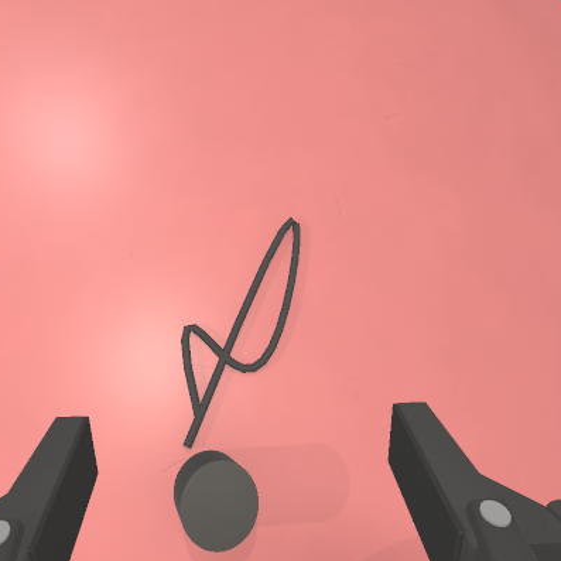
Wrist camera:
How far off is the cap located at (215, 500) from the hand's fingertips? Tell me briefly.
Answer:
My estimate: 13.0 cm.
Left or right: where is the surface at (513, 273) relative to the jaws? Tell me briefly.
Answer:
Looks like right.
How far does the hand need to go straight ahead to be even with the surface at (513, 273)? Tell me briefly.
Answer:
21.1 cm ahead.
